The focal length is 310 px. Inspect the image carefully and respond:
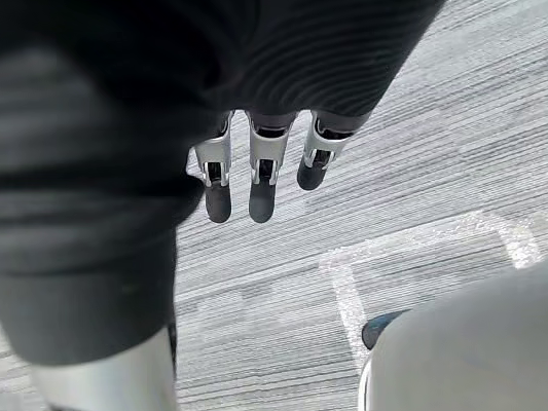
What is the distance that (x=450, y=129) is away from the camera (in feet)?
1.713

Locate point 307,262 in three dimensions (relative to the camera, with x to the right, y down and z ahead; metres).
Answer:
(0.059, 0.101, 0.545)

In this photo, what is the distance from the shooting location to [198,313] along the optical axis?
595 millimetres

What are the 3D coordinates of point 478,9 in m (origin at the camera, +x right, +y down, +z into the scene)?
(0.337, -0.324, 0.561)

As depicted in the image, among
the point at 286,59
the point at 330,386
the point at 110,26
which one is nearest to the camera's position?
the point at 110,26

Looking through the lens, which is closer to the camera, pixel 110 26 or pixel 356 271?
pixel 110 26

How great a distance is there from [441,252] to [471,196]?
93mm

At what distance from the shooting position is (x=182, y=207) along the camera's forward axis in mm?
52

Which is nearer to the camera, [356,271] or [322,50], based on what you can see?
[322,50]

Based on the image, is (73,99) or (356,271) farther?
(356,271)

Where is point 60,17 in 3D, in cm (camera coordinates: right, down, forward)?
(-2.4, -2.1, 3.4)

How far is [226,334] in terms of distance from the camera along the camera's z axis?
562mm

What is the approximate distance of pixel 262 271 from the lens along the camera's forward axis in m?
0.570

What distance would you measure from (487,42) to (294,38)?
2.062ft

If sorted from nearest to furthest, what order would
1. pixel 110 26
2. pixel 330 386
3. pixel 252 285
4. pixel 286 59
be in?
pixel 110 26, pixel 286 59, pixel 330 386, pixel 252 285

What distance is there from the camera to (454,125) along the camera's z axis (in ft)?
1.713

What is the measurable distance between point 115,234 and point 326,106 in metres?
0.065

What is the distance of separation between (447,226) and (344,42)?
0.492 metres

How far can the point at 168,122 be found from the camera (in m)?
0.046

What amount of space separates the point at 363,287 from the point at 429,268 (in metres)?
0.098

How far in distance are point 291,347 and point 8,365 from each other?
0.821 meters

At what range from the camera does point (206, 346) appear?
0.570 metres

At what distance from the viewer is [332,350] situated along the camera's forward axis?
493mm
